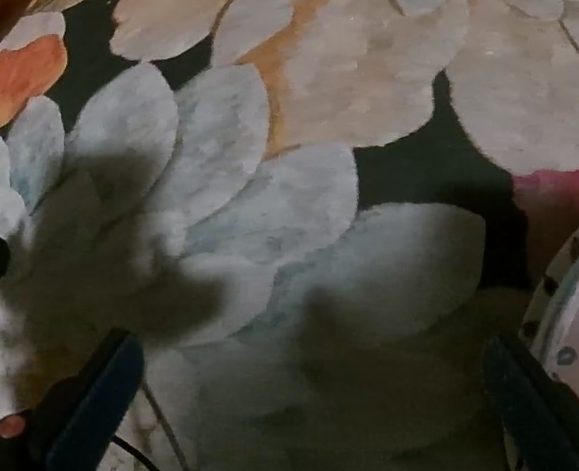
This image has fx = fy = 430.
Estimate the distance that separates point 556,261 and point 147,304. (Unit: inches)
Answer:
My estimate is 8.5 inches.
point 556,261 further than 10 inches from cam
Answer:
no
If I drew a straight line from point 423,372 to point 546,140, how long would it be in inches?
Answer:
About 5.9 inches.
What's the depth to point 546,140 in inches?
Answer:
The camera is 8.3 inches from point 546,140.
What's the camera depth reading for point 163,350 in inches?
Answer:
Depth: 8.8 inches.
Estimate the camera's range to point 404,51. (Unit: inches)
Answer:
Looks like 9.1 inches.
